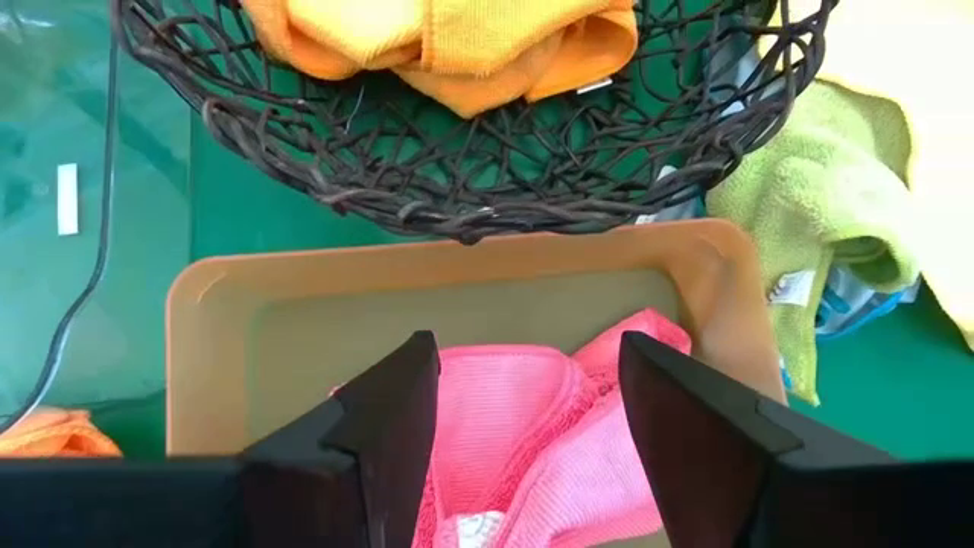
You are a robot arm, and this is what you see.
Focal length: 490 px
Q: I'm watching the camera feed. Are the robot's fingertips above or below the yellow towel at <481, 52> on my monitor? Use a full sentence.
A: In the picture, the robot's fingertips are below the yellow towel at <481, 52>.
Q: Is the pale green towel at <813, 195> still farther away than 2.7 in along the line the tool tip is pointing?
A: yes
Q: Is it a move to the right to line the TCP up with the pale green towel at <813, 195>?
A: yes
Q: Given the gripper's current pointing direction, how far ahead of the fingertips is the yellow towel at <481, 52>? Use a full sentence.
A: Along where the gripper points, the separation between its tips and the yellow towel at <481, 52> is 156 mm.
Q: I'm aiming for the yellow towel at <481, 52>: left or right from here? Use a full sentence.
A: With respect to the fingers, the yellow towel at <481, 52> is located on the left.
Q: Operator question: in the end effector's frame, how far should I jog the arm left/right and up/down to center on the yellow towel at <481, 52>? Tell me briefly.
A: Go 13 mm to the left and 72 mm up.
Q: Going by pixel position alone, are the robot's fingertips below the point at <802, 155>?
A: Yes.
